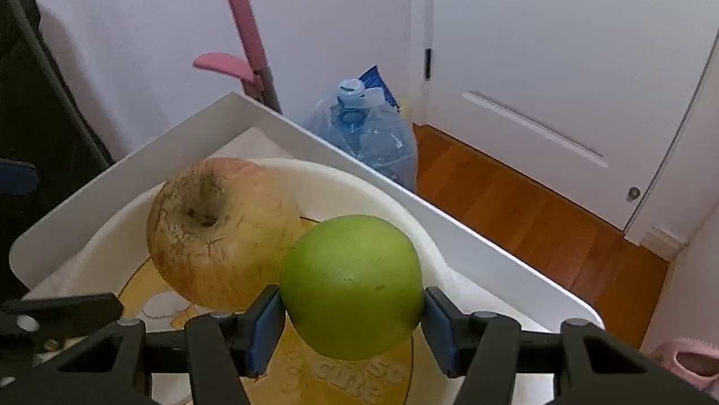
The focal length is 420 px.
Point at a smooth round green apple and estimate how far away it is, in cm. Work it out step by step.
Position in the image: (351, 280)
Opposite edges: (330, 219), (375, 355)
Size in the image = sqrt((375 - 330)^2 + (355 - 219)^2) = 143 px
Physical size ≈ 4.5 cm
Distance from the camera = focal length * physical size / size in the image = 420 * 4.5 / 143 = 13.2 cm
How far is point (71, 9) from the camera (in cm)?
50.1
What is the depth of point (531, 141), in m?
1.156
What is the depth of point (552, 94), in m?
1.007
